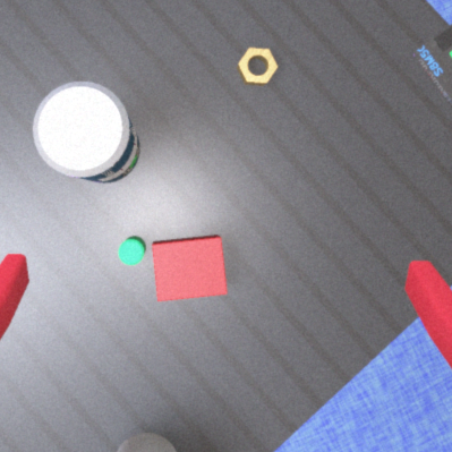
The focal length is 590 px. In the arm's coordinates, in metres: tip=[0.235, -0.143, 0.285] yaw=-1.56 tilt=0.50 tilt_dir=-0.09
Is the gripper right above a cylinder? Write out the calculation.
Cylinder: at (131, 250)
Going straight down, the gripper lands at: (184, 224)
Error right in the image ≈ -0.037 m
Error up in the image ≈ -0.016 m
Image right, in the arm's axes = (cos(yaw), sin(yaw)) = (cos(-1.56), sin(-1.56)) = (0.011, -1.000)
Image up, in the arm's axes = (-sin(yaw), cos(yaw)) = (1.000, 0.011)
Move = error right · image right + error up · image up = -0.037 · (0.011, -1.000) + (-0.016) · (1.000, 0.011) = (-0.016, 0.037) m
Goal = tip + move = (0.235, -0.143) + (-0.016, 0.037) = (0.219, -0.106) m
Length of the move = √((-0.016)² + 0.037²) = 0.040 m
Lined up (within 0.02 m)? 0.040 ≥ 0.02, so no
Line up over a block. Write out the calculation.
Block: at (189, 267)
Going straight down, the gripper lands at: (184, 224)
Error right in the image ≈ 0.004 m
Error up in the image ≈ -0.028 m
Image right, in the arm's axes = (cos(yaw), sin(yaw)) = (cos(-1.56), sin(-1.56)) = (0.011, -1.000)
Image up, in the arm's axes = (-sin(yaw), cos(yaw)) = (1.000, 0.011)
Move = error right · image right + error up · image up = 0.004 · (0.011, -1.000) + (-0.028) · (1.000, 0.011) = (-0.028, -0.004) m
Goal = tip + move = (0.235, -0.143) + (-0.028, -0.004) = (0.207, -0.147) m
Length of the move = √((-0.028)² + (-0.004)²) = 0.028 m
Lined up to begin with (within 0.02 m)? 0.028 ≥ 0.02, so no
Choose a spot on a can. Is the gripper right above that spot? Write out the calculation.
Can: at (86, 133)
Going straight down, the gripper lands at: (184, 224)
Error right in the image ≈ -0.057 m
Error up in the image ≈ 0.056 m
Image right, in the arm's axes = (cos(yaw), sin(yaw)) = (cos(-1.56), sin(-1.56)) = (0.011, -1.000)
Image up, in the arm's axes = (-sin(yaw), cos(yaw)) = (1.000, 0.011)
Move = error right · image right + error up · image up = -0.057 · (0.011, -1.000) + 0.056 · (1.000, 0.011) = (0.055, 0.058) m
Goal = tip + move = (0.235, -0.143) + (0.055, 0.058) = (0.290, -0.085) m
Length of the move = √(0.055² + 0.058²) = 0.080 m
Lined up (within 0.02 m)? 0.080 ≥ 0.02, so no
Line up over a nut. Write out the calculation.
Nut: at (262, 57)
Going straight down, the gripper lands at: (184, 224)
Error right in the image ≈ 0.058 m
Error up in the image ≈ 0.128 m
Image right, in the arm's axes = (cos(yaw), sin(yaw)) = (cos(-1.56), sin(-1.56)) = (0.011, -1.000)
Image up, in the arm's axes = (-sin(yaw), cos(yaw)) = (1.000, 0.011)
Move = error right · image right + error up · image up = 0.058 · (0.011, -1.000) + 0.128 · (1.000, 0.011) = (0.129, -0.057) m
Goal = tip + move = (0.235, -0.143) + (0.129, -0.057) = (0.364, -0.200) m
Length of the move = √(0.129² + (-0.057)²) = 0.141 m
Lined up to begin with (within 0.02 m)? 0.141 ≥ 0.02, so no
